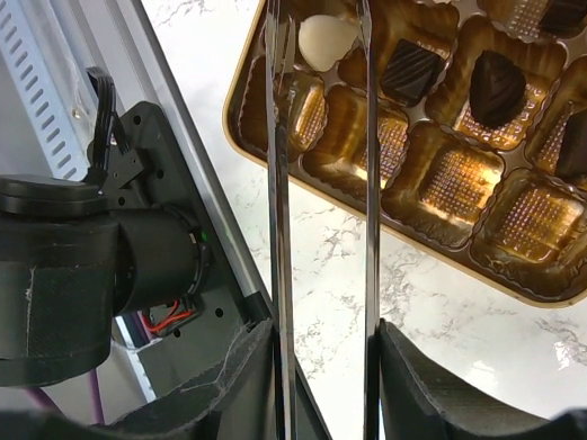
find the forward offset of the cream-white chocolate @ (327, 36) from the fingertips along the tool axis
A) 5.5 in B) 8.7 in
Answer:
A) 5.5 in
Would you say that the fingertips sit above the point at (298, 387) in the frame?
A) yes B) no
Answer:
A) yes
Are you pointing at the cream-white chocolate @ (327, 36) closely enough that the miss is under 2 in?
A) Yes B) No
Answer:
A) Yes
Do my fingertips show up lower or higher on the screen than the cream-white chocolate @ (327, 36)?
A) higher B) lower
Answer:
B) lower
